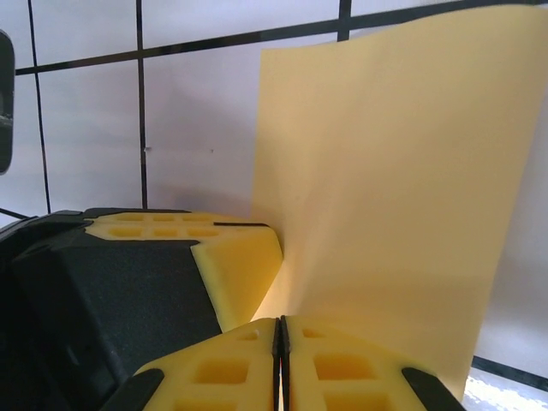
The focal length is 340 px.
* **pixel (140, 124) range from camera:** 0.164 m
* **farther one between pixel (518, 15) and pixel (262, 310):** Pixel (262, 310)
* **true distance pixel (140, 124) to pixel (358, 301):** 0.128 m
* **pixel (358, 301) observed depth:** 0.116 m
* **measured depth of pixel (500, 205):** 0.092 m
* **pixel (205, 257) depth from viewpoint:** 0.097 m
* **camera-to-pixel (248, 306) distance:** 0.110 m
